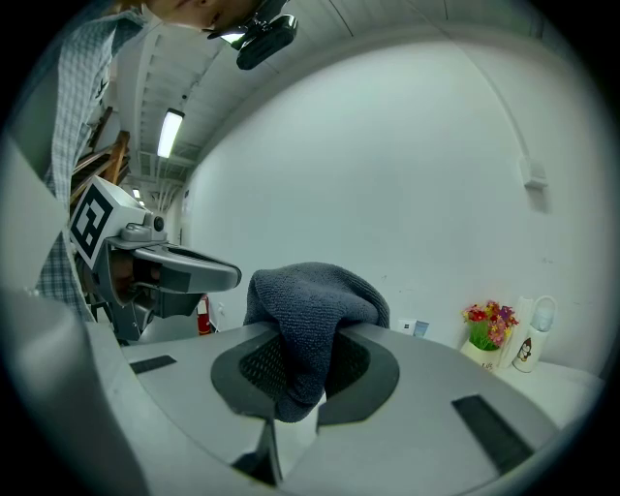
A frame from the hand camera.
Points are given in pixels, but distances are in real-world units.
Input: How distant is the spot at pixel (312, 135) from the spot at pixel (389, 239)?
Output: That's roughly 612 mm.
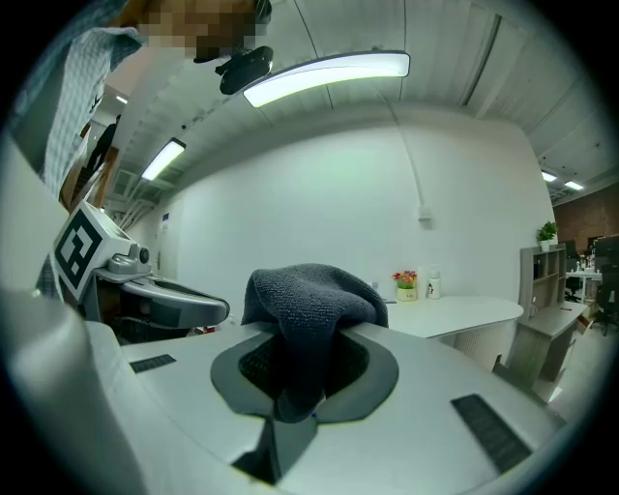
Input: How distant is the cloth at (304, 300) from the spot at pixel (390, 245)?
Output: That's roughly 1069 mm.
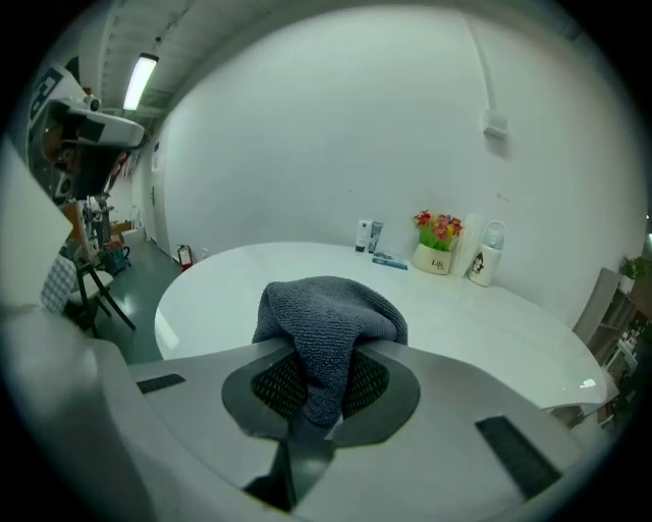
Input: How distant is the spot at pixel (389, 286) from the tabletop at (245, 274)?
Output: That's roughly 343 mm.
